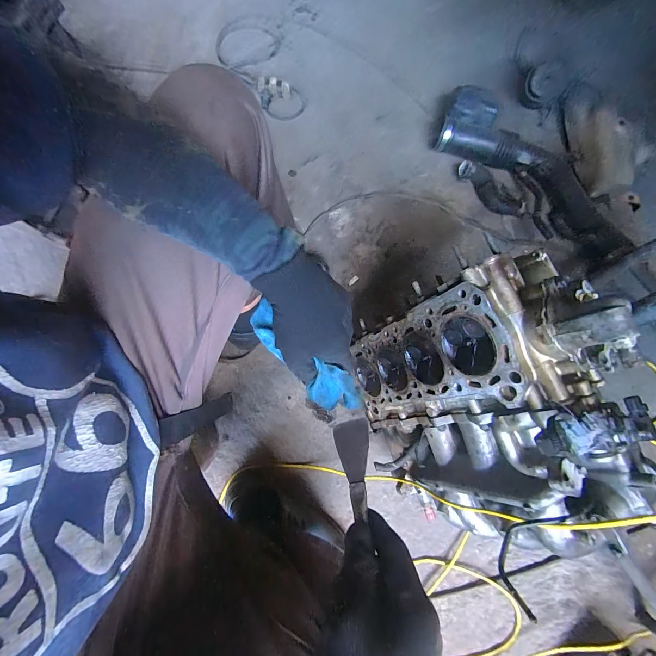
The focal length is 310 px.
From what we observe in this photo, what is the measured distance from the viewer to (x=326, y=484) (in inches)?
26.60

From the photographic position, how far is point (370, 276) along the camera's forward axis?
77.9 cm

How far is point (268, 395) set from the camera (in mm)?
708

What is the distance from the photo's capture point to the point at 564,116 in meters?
0.855

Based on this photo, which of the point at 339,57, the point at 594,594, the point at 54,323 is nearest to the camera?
the point at 54,323

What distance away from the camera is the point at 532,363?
32.5cm

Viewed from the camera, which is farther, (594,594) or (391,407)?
(594,594)

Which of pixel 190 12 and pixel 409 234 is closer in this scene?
pixel 409 234

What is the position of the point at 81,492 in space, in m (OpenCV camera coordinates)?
(-0.186, 0.124, 0.233)

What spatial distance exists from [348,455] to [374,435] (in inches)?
16.57

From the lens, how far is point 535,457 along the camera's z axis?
13.93 inches

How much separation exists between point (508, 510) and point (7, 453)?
508 mm

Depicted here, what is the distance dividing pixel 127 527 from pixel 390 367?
0.406 metres

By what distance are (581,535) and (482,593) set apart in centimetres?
41.1

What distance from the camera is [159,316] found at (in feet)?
1.149

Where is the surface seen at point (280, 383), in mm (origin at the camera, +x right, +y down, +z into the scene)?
(-109, 128, 714)

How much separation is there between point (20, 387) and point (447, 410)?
0.468 metres

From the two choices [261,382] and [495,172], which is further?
[495,172]

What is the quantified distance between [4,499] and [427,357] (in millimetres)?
432

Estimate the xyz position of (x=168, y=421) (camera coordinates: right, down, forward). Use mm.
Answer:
(-186, 109, 360)

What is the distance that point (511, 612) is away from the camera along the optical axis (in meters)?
0.637

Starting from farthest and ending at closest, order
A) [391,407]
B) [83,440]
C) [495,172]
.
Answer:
[495,172] → [391,407] → [83,440]

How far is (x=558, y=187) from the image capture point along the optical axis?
0.790m
